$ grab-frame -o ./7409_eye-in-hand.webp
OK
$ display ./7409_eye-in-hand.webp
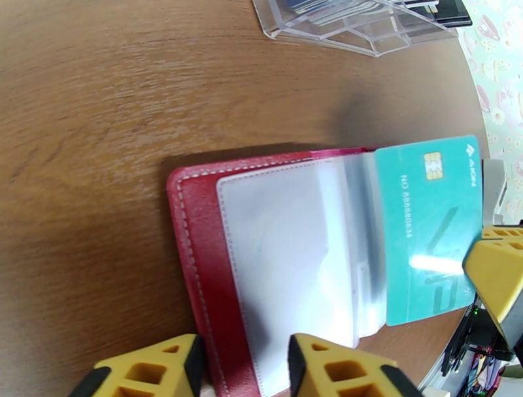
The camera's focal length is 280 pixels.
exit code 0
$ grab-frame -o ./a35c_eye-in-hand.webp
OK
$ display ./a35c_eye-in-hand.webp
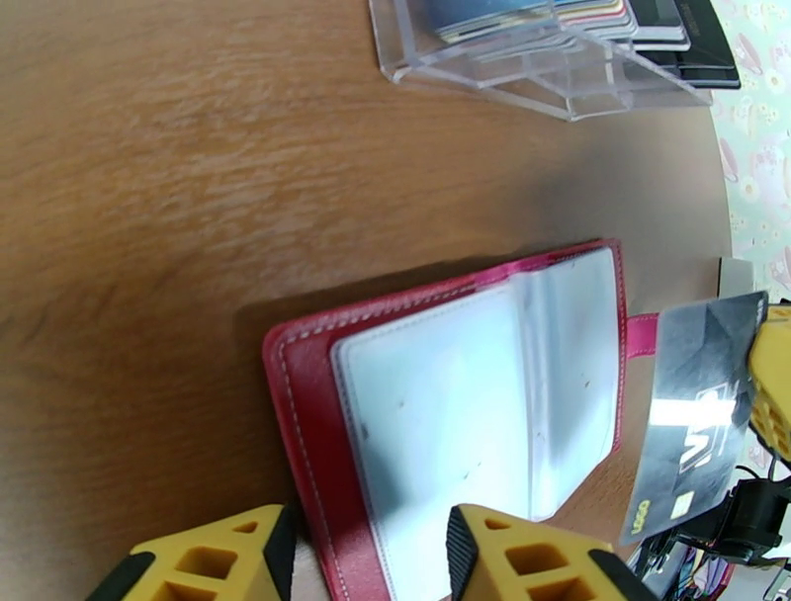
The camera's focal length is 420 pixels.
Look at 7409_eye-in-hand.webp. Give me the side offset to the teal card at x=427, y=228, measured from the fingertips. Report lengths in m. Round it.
Close to 0.07 m right.

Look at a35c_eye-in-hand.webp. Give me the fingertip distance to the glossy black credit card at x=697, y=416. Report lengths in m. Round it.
The fingertips are 0.10 m from the glossy black credit card at x=697, y=416.

